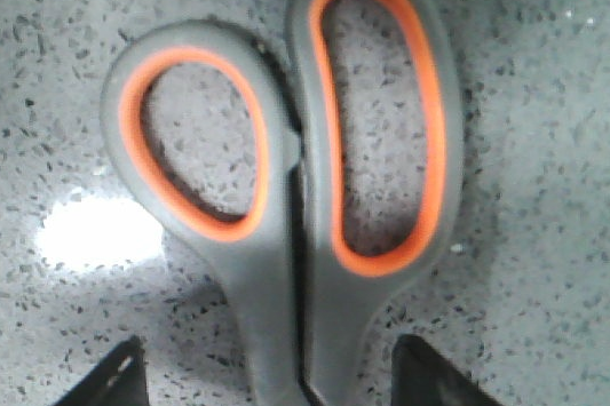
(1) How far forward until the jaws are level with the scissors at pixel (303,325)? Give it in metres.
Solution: It's 0.02 m.
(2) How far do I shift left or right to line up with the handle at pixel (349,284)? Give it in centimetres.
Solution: Around 2 cm right.
